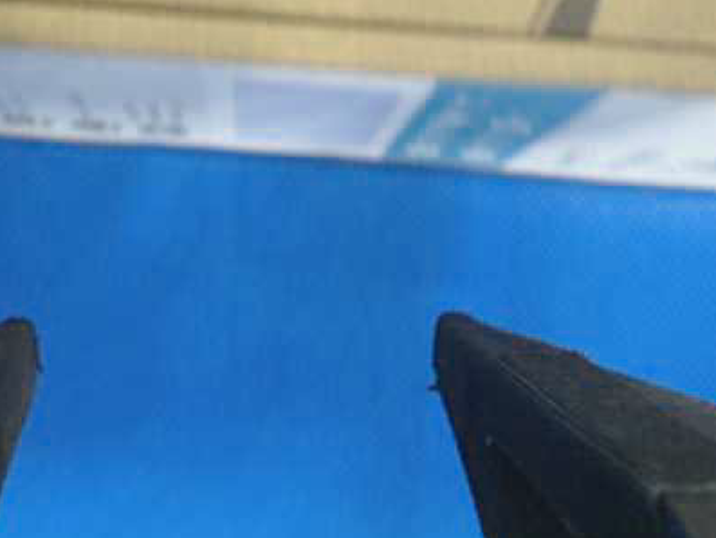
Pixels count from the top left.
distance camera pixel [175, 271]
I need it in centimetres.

21.1 cm

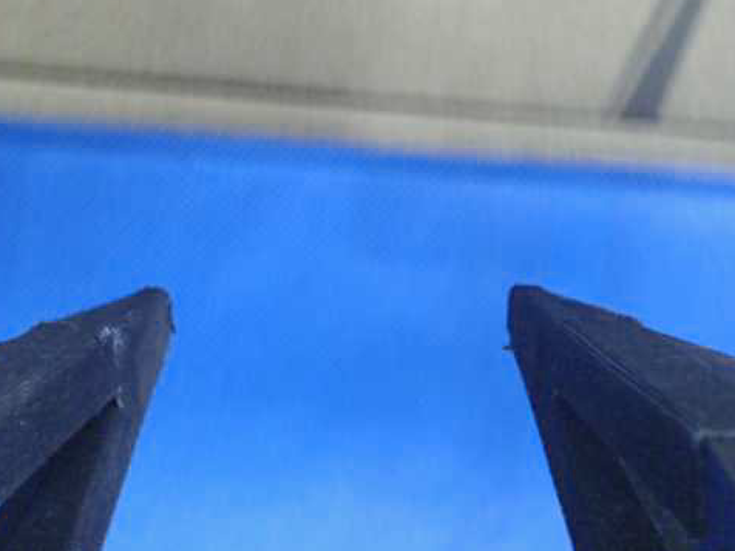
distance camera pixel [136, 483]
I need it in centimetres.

21.6 cm

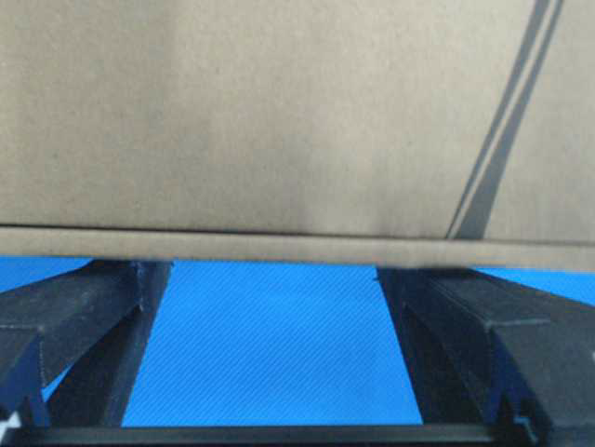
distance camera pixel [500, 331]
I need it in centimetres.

9.3 cm

